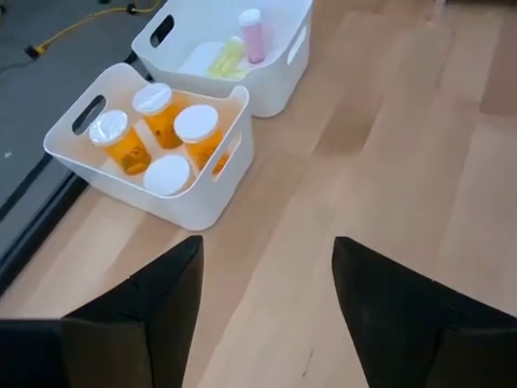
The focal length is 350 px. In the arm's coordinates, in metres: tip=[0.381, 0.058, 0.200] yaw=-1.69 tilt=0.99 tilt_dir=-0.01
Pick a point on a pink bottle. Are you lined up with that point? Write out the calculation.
Pink bottle: pixel (251, 30)
Going straight down, the gripper lands at: (295, 374)
Error right in the image ≈ -0.013 m
Error up in the image ≈ 0.378 m
Image right, in the arm's axes = (cos(yaw), sin(yaw)) = (cos(-1.69), sin(-1.69)) = (-0.119, -0.993)
Image up, in the arm's axes = (-sin(yaw), cos(yaw)) = (0.993, -0.119)
Move = error right × image right + error up × image up = -0.013 × (-0.119, -0.993) + 0.378 × (0.993, -0.119) = (0.377, -0.032) m
New position = tip + move = (0.381, 0.058) + (0.377, -0.032) = (0.758, 0.026) m
Length of the move = √(0.377² + (-0.032)²) = 0.378 m
Lined up (within 0.02 m)? 0.378 ≥ 0.02, so no
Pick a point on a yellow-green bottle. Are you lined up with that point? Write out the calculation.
Yellow-green bottle: pixel (228, 60)
Going straight down, the gripper lands at: (295, 374)
Error right in the image ≈ -0.052 m
Error up in the image ≈ 0.400 m
Image right, in the arm's axes = (cos(yaw), sin(yaw)) = (cos(-1.69), sin(-1.69)) = (-0.119, -0.993)
Image up, in the arm's axes = (-sin(yaw), cos(yaw)) = (0.993, -0.119)
Move = error right × image right + error up × image up = -0.052 × (-0.119, -0.993) + 0.400 × (0.993, -0.119) = (0.403, 0.004) m
New position = tip + move = (0.381, 0.058) + (0.403, 0.004) = (0.784, 0.062) m
Length of the move = √(0.403² + 0.004²) = 0.403 m
Lined up (within 0.02 m)? 0.403 ≥ 0.02, so no
